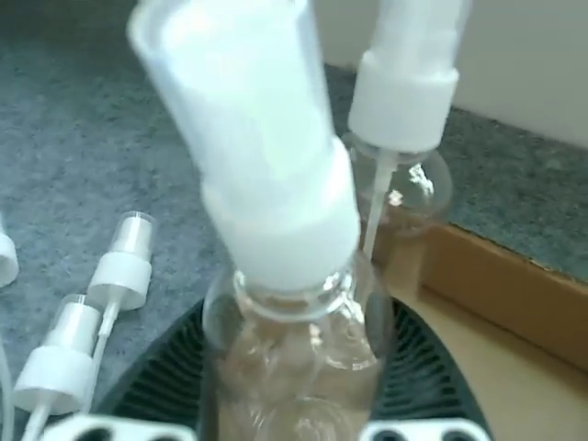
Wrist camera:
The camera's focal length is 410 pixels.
Input: What's the camera's distance to point (43, 356)? [inches]
Output: 5.8
Input: From this vantage point, how far off is point (168, 274)? [inches]
Output: 7.7
Input: Point (130, 322) and point (196, 366): which one is nearer to the camera?
Output: point (196, 366)
Input: Guess how far point (149, 100) is from the lens. [inches]
Output: 11.5
